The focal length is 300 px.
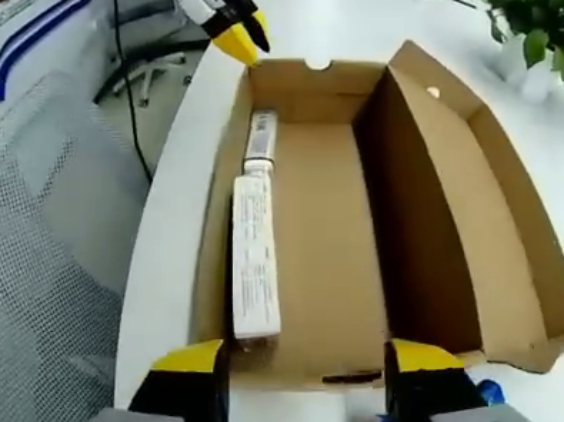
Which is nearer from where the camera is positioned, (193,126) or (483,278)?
(483,278)

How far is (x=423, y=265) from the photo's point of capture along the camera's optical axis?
202mm

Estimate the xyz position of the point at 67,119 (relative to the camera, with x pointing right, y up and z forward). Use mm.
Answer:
(-207, 87, 226)

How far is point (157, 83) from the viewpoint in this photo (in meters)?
1.849

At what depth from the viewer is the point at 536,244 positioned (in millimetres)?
219

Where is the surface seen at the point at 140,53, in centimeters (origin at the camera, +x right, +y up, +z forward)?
(-107.0, 116.2, 184.0)

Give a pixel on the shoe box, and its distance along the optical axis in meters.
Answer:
(340, 254), 0.256 meters

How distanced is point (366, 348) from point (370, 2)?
3.010 feet

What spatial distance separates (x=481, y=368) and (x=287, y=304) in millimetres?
179

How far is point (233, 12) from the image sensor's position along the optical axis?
0.256 metres

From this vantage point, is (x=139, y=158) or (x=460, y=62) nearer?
(x=139, y=158)

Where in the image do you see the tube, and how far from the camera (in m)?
(262, 139), 0.299 m

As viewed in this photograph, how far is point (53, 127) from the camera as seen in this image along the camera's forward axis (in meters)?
0.212

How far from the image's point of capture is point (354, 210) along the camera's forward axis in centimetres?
28.2

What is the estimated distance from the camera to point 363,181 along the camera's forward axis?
30.2cm

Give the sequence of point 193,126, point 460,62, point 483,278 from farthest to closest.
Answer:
1. point 460,62
2. point 193,126
3. point 483,278

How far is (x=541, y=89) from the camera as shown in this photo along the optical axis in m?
0.409

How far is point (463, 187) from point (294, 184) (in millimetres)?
160

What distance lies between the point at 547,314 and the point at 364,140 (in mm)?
277
